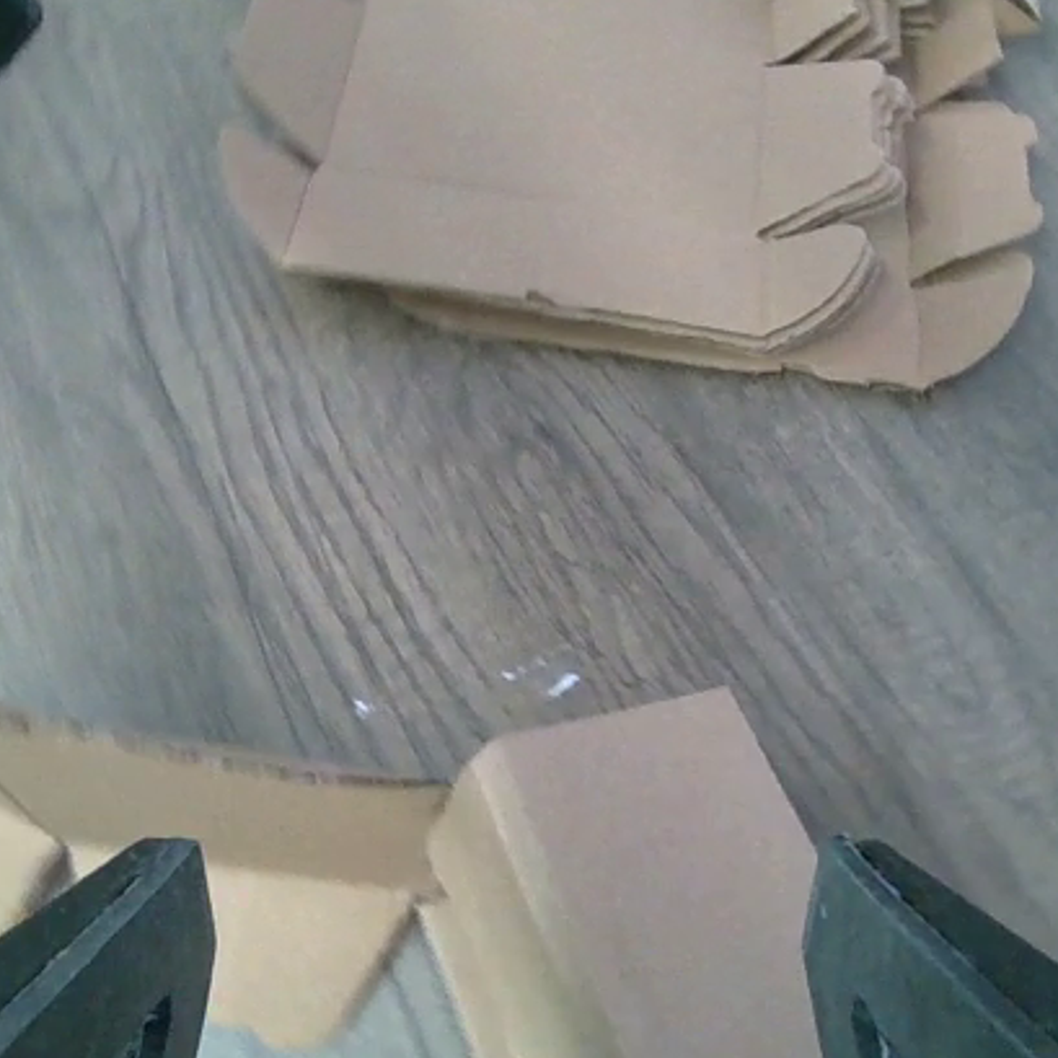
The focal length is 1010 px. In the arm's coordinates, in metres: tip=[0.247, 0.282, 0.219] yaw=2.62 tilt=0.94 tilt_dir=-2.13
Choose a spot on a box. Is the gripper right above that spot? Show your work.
Box: at (627, 911)
Going straight down, the gripper lands at: (472, 1019)
Gap right in the picture ≈ 0.022 m
Gap up in the picture ≈ 0.009 m
Picture right, in the arm's axes = (cos(yaw), sin(yaw)) = (cos(2.62), sin(2.62)) = (-0.867, 0.498)
Picture up, in the arm's axes = (-sin(yaw), cos(yaw)) = (-0.498, -0.867)
Move = gap right * picture right + gap up * picture up = 0.022 * (-0.867, 0.498) + 0.009 * (-0.498, -0.867) = (-0.024, 0.003) m
Goal = tip + move = (0.247, 0.282) + (-0.024, 0.003) = (0.223, 0.285) m
Distance to move = sqrt((-0.024)^2 + 0.003^2) = 0.024 m
Lined up (within 0.02 m)? 0.024 >= 0.02, so no
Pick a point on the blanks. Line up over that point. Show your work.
Blanks: at (627, 148)
Going straight down, the gripper lands at: (472, 1019)
Gap right in the picture ≈ 0.055 m
Gap up in the picture ≈ 0.313 m
Picture right, in the arm's axes = (cos(yaw), sin(yaw)) = (cos(2.62), sin(2.62)) = (-0.867, 0.498)
Picture up, in the arm's axes = (-sin(yaw), cos(yaw)) = (-0.498, -0.867)
Move = gap right * picture right + gap up * picture up = 0.055 * (-0.867, 0.498) + 0.313 * (-0.498, -0.867) = (-0.204, -0.244) m
Goal = tip + move = (0.247, 0.282) + (-0.204, -0.244) = (0.043, 0.038) m
Distance to move = sqrt((-0.204)^2 + (-0.244)^2) = 0.318 m
Lined up before moving (within 0.02 m)? 0.318 >= 0.02, so no
